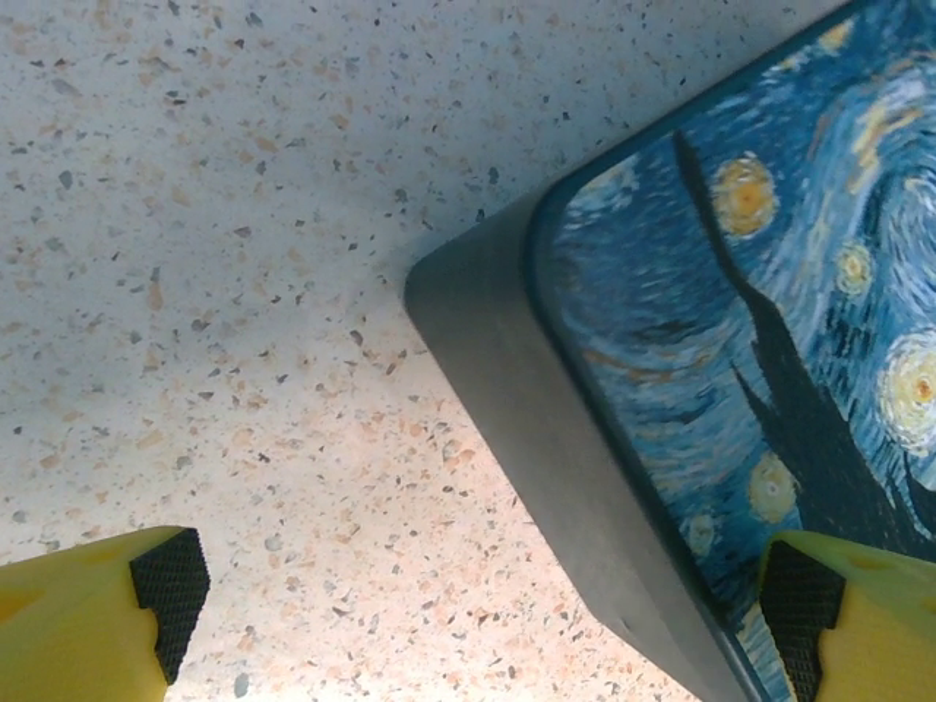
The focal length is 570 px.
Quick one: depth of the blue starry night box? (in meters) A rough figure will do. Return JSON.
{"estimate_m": 0.09}

